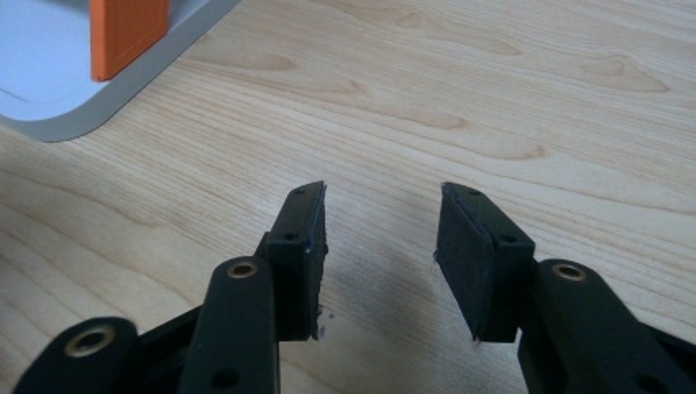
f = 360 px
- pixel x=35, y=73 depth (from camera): 15.3 cm
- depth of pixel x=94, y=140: 14.7 cm
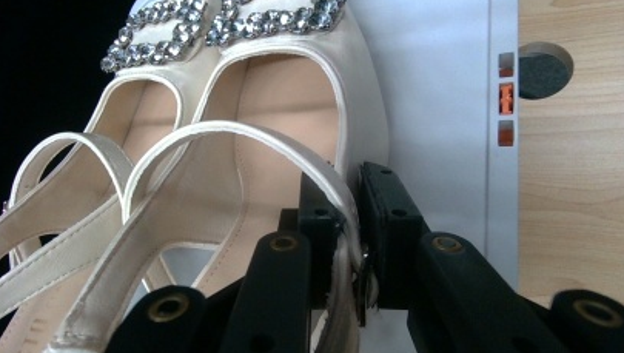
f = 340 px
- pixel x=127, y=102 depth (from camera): 17.6 cm
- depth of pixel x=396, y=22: 16.1 cm
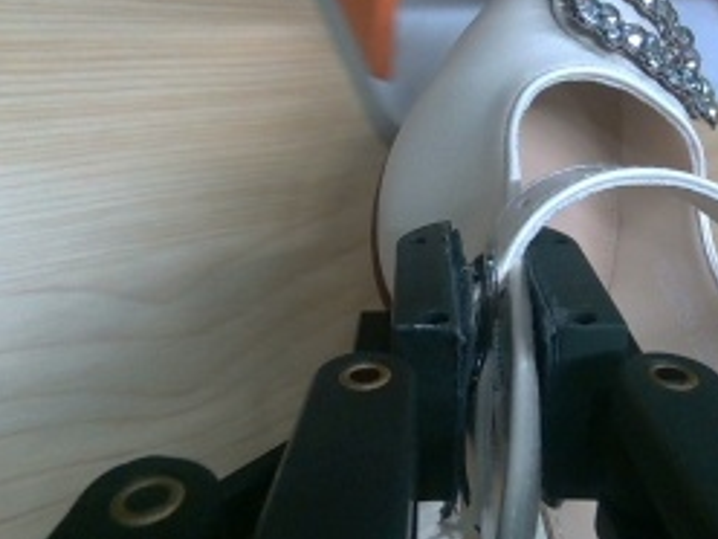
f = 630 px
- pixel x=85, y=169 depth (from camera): 18.0 cm
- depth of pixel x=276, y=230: 19.2 cm
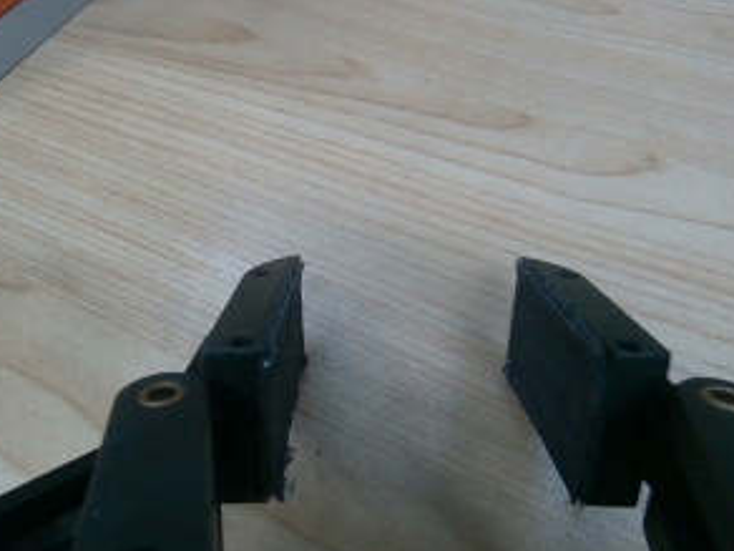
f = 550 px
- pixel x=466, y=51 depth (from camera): 16.1 cm
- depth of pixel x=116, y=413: 6.3 cm
